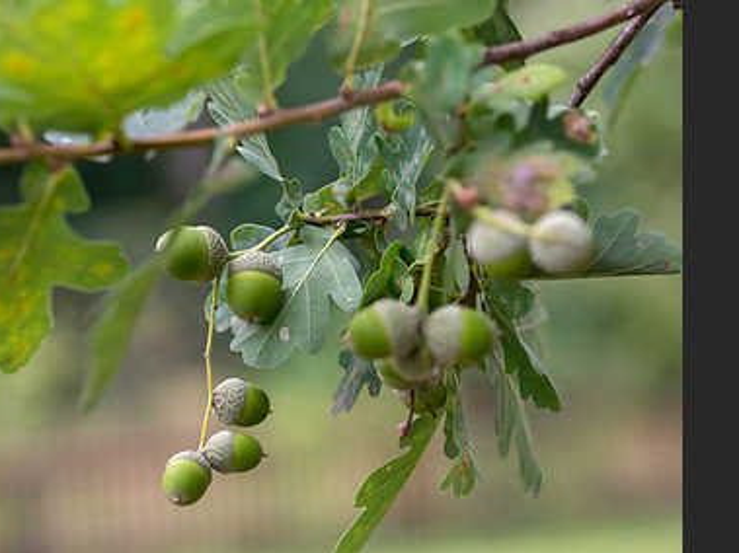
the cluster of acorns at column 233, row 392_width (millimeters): 36
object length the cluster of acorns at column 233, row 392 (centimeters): 8.2
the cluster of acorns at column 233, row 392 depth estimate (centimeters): 53.1
